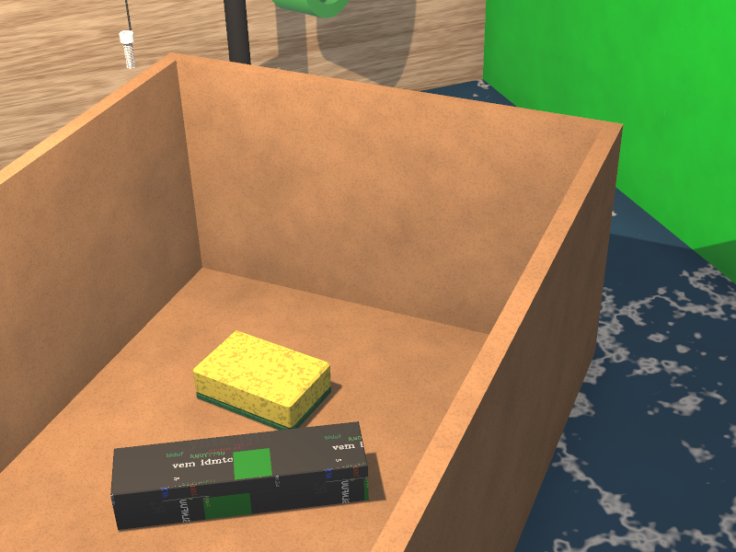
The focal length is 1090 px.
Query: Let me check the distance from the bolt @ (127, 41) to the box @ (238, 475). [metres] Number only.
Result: 0.397
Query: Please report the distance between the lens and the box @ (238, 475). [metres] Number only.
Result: 0.777
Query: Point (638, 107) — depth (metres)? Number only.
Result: 1.111
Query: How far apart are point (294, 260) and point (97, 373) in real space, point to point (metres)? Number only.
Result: 0.208
